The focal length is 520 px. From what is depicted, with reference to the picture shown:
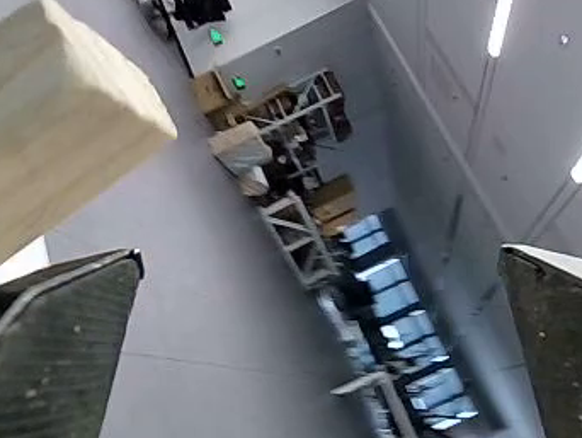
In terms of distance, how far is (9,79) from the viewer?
11.0 cm

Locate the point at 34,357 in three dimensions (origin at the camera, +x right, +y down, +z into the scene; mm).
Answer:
(-33, 18, 68)

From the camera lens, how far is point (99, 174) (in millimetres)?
135

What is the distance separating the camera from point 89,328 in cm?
8.2

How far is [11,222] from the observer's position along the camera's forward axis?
12.7cm

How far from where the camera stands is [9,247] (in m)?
0.133

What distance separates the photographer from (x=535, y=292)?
0.085 metres

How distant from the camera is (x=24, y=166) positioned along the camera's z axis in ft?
0.381

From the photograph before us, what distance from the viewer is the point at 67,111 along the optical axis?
0.368ft

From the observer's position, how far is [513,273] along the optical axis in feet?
0.308

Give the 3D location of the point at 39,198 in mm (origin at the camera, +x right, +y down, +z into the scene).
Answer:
(-60, -5, 127)

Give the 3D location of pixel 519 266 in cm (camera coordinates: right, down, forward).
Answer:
(4.1, 0.9, 9.1)
